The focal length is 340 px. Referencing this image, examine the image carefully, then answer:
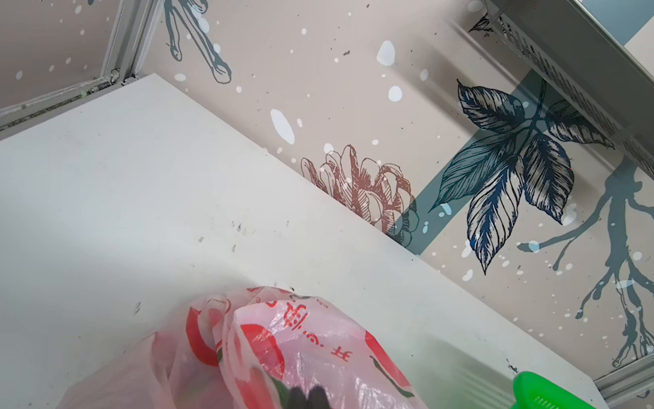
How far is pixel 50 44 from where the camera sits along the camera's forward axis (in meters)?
0.400

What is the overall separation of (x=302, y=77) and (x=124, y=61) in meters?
0.293

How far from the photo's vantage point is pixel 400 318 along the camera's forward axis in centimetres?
51.6

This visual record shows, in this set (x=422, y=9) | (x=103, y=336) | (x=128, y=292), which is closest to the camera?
(x=103, y=336)

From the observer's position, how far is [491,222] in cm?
68.4

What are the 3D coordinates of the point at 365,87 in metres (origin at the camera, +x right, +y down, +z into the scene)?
(0.062, -0.182, 0.575)

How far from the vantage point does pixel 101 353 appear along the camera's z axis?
0.241 meters

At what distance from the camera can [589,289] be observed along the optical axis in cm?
74.1

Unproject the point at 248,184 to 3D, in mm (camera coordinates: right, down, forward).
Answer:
(-119, -28, 505)

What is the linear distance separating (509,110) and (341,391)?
21.06 inches

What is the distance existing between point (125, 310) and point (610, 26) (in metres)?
0.706

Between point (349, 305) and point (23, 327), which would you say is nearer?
point (23, 327)

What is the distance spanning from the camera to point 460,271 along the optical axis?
735mm

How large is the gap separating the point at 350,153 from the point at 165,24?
1.201 ft

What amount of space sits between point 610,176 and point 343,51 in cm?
50.9

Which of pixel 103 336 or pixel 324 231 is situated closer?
pixel 103 336

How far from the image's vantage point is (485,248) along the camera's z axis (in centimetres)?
70.9

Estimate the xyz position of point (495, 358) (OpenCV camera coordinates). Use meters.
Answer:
(0.293, 0.252, 0.615)

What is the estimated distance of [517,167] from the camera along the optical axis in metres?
0.631

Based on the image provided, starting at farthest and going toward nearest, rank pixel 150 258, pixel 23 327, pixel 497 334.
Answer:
pixel 497 334
pixel 150 258
pixel 23 327

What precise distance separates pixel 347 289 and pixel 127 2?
51.0cm

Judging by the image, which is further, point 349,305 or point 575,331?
point 575,331

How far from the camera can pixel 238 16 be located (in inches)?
20.82
